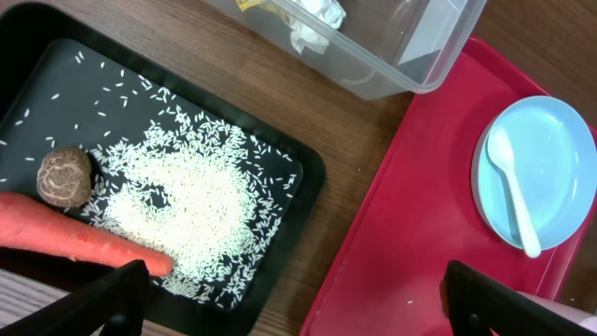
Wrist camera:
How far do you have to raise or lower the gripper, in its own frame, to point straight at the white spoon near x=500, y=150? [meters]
0.066 down
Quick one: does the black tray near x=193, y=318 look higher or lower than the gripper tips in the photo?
Lower
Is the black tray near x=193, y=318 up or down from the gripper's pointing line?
down
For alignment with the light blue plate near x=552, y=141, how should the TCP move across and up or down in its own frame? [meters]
0.327 to the right / 0.065 down
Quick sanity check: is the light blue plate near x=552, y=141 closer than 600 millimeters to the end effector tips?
Yes
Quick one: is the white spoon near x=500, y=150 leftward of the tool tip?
No
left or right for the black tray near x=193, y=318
left
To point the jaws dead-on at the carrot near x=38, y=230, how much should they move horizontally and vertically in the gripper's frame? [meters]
0.195 to the left / 0.068 down
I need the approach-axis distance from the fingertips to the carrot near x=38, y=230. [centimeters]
11.1
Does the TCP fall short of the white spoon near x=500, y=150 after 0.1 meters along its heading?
Yes
